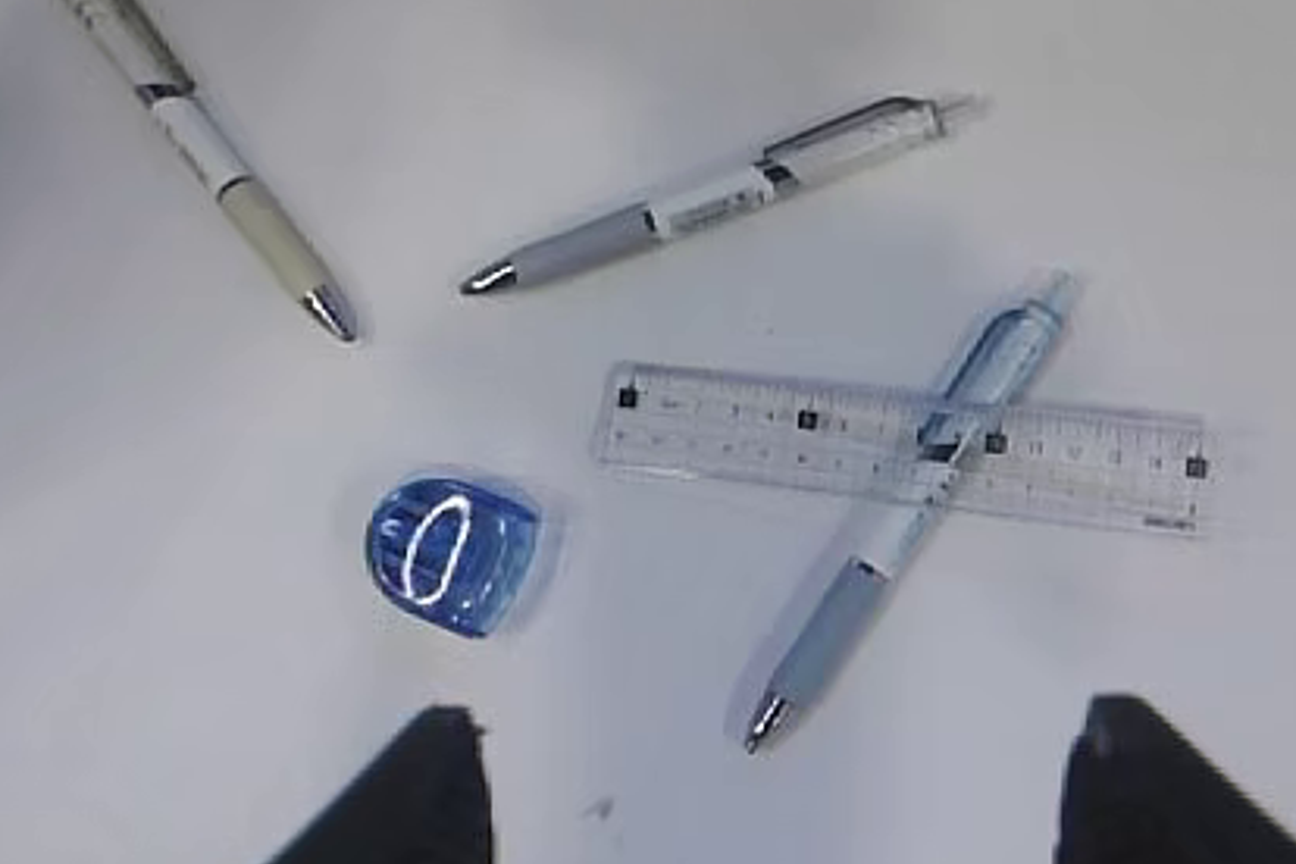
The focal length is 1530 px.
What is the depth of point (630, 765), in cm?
39.5
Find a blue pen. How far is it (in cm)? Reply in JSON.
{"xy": [906, 518], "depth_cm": 39.3}
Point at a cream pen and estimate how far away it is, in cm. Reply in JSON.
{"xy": [195, 142], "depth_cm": 42.8}
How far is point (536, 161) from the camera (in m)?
0.429
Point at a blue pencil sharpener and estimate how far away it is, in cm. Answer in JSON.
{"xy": [452, 552], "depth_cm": 39.1}
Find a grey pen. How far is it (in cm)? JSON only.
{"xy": [715, 198], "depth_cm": 41.3}
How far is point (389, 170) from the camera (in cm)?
43.2
